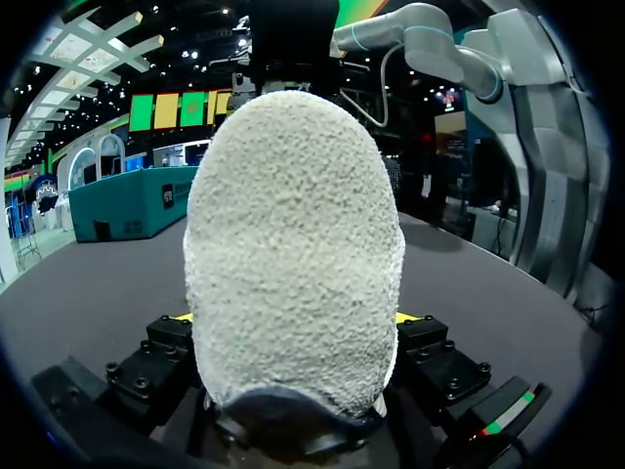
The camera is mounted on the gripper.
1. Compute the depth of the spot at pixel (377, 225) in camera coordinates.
~58 millimeters
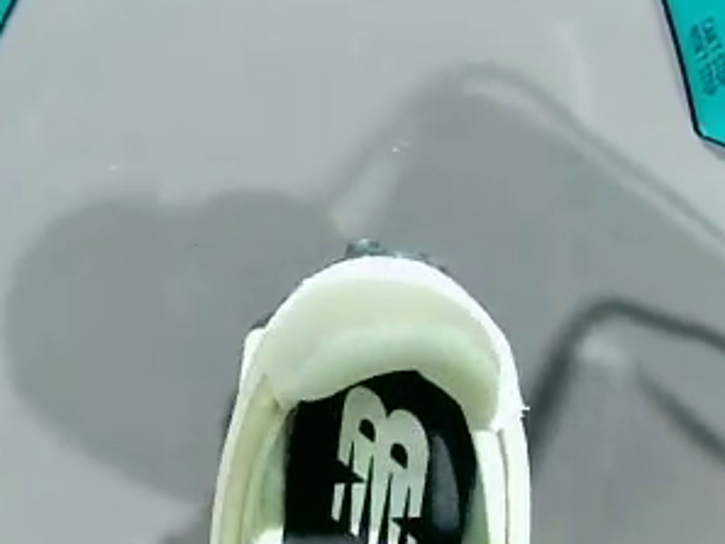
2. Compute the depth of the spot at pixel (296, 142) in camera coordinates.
~219 millimeters
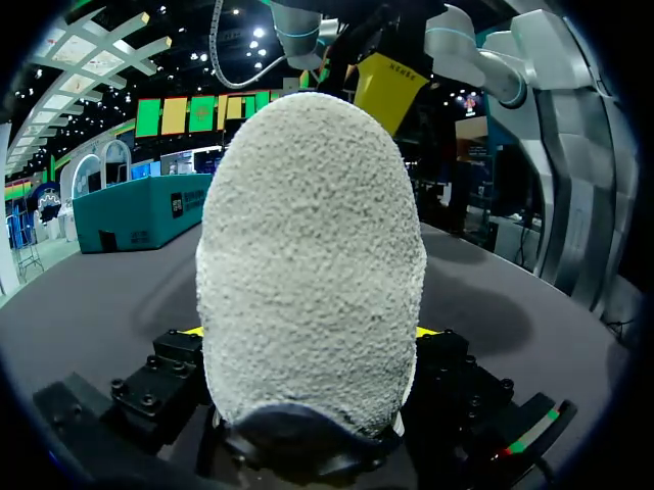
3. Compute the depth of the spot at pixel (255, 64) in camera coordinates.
~3786 millimeters
